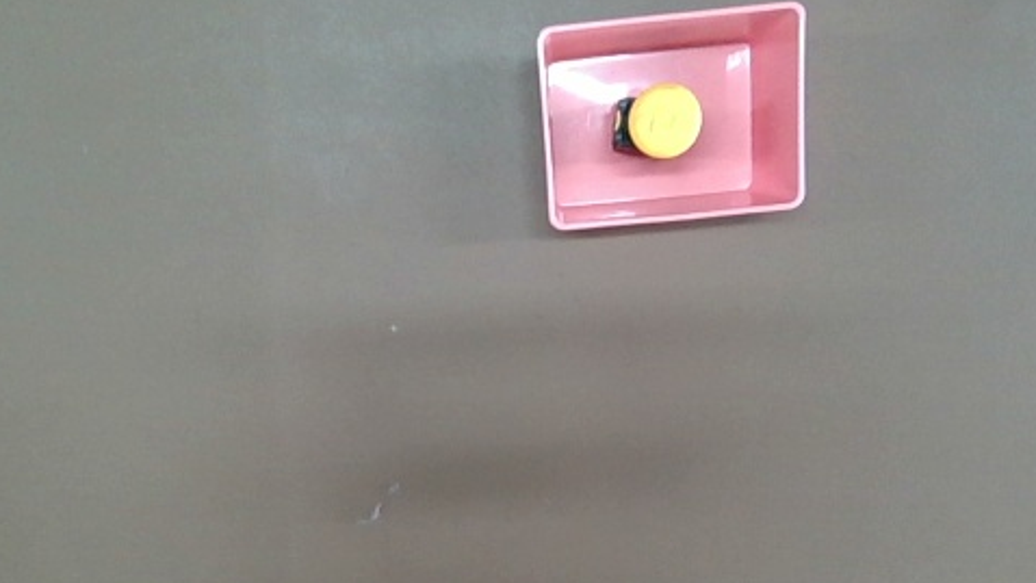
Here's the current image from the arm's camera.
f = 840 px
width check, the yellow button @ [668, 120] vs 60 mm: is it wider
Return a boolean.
False

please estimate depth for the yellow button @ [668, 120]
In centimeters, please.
44.9

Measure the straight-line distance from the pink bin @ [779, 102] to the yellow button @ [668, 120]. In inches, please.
3.3

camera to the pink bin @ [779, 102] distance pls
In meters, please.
0.486

